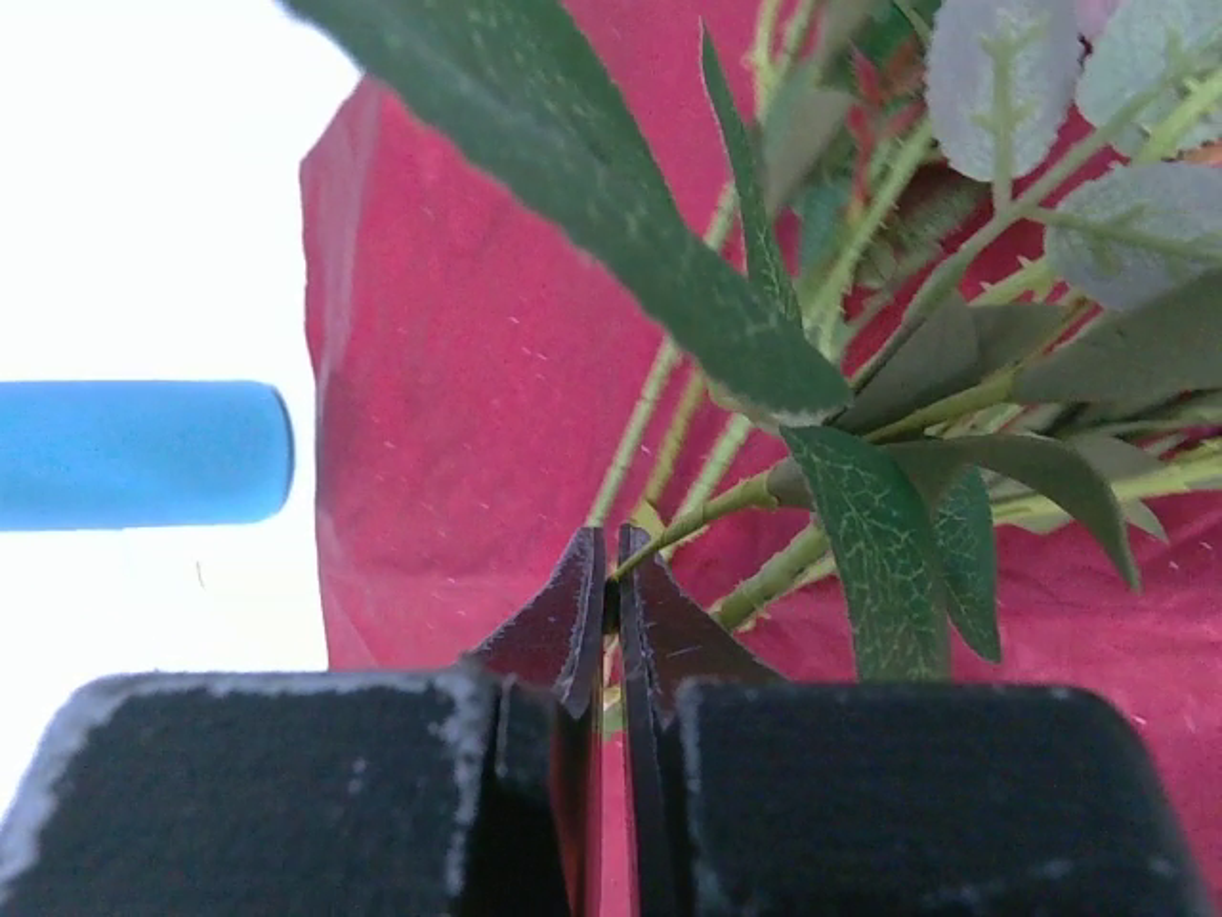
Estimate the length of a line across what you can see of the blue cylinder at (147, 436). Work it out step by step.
Real size ≈ 8.8 cm
Endpoints: (147, 381), (147, 526)
Apparent size = 526 - 381 = 145 px
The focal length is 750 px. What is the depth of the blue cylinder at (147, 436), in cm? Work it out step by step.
Depth = focal length × real size / apparent size = 750 × 8.8 / 145 = 45.5 cm
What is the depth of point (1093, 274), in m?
0.155
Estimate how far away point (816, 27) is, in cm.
20.7
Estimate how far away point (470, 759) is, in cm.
3.3
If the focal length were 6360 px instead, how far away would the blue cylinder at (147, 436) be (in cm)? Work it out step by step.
Depth = focal length × real size / apparent size = 6360 × 8.8 / 145 = 386.0 cm
